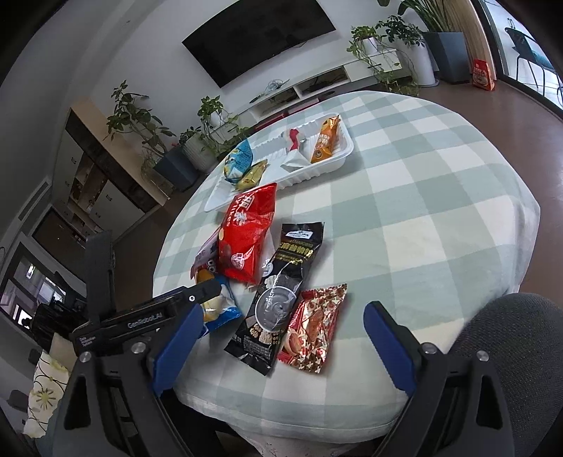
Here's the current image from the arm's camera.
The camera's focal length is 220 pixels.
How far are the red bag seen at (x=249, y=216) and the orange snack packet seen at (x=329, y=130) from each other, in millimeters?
216 millimeters

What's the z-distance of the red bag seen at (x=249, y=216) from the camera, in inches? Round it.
9 inches

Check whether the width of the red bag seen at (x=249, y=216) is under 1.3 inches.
no

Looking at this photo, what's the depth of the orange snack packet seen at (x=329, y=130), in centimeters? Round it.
32 centimeters

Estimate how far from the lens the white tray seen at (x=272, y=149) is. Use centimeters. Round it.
45 centimeters

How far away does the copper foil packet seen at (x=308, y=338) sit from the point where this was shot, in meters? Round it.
0.16 meters

